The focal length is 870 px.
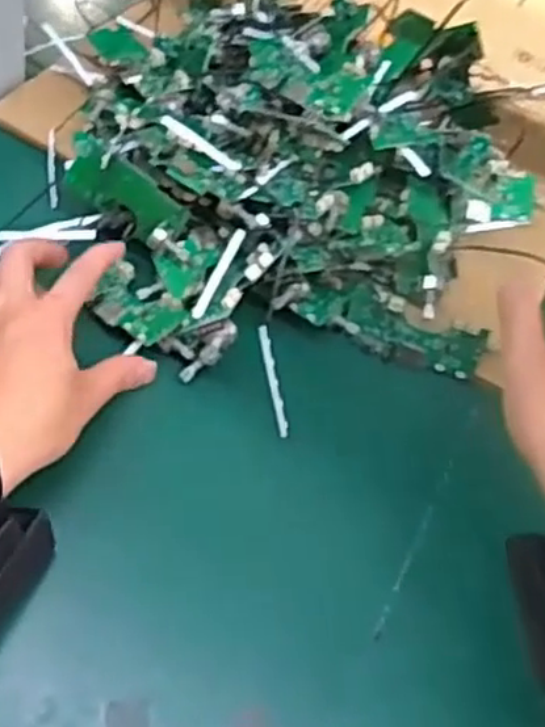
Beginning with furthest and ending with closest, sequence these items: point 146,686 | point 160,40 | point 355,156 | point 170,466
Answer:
1. point 160,40
2. point 355,156
3. point 170,466
4. point 146,686

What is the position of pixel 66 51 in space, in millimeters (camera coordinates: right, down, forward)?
(-161, -244, 641)

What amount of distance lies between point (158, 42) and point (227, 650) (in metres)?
0.443

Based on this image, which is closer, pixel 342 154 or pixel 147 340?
pixel 147 340

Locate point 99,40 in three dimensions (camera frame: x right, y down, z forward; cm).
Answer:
(-14.0, -26.1, 66.3)

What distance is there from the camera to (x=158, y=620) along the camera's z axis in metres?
0.481

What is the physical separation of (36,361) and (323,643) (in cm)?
20.9

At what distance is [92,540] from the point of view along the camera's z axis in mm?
492

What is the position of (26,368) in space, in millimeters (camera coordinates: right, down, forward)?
(-131, 2, 460)

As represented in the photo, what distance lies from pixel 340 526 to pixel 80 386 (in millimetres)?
166

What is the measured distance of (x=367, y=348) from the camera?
1.904 ft

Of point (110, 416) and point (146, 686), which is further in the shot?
point (110, 416)

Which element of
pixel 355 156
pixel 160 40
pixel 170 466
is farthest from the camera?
pixel 160 40

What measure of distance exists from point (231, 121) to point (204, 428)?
0.664 ft

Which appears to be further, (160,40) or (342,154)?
(160,40)

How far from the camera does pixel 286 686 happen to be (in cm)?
47.5

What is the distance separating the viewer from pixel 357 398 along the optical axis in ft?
1.845

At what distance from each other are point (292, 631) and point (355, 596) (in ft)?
0.129

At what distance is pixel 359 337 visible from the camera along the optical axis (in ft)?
1.903

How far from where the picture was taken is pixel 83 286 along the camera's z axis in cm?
49.2

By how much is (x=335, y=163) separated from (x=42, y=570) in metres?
0.317

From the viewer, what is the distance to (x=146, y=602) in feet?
1.584

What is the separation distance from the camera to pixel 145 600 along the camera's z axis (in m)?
0.484
